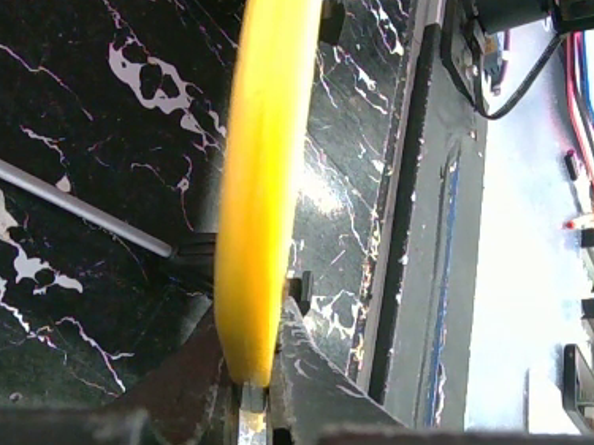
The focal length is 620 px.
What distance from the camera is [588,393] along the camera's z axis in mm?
786

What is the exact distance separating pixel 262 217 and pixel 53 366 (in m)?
0.136

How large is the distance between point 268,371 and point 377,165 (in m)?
0.314

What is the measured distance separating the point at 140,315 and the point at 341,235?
0.506ft

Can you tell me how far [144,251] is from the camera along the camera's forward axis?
231mm

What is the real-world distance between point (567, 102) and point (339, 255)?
69.4cm

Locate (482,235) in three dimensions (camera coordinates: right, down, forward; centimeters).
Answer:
(16.0, 1.1, 54.4)

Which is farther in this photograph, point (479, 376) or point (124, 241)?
point (479, 376)

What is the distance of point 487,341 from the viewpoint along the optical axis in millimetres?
521

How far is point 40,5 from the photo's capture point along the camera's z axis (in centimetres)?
20.5

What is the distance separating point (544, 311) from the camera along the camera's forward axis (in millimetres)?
683

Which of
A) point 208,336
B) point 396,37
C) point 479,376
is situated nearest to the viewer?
point 208,336

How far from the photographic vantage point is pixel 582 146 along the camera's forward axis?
3.144 feet

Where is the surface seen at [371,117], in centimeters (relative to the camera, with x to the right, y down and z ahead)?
(4.7, -6.7, 40.3)

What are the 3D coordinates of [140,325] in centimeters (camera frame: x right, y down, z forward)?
(-5.8, 3.8, 22.5)

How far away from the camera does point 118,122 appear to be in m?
0.227

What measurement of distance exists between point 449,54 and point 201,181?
314 mm

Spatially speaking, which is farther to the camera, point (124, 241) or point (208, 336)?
point (124, 241)

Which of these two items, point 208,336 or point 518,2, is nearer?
point 208,336

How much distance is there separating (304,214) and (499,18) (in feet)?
1.119

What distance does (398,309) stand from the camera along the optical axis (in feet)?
1.276

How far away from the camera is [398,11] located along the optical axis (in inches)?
18.20

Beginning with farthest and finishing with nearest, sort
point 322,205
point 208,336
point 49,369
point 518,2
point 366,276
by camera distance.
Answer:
1. point 518,2
2. point 366,276
3. point 322,205
4. point 49,369
5. point 208,336
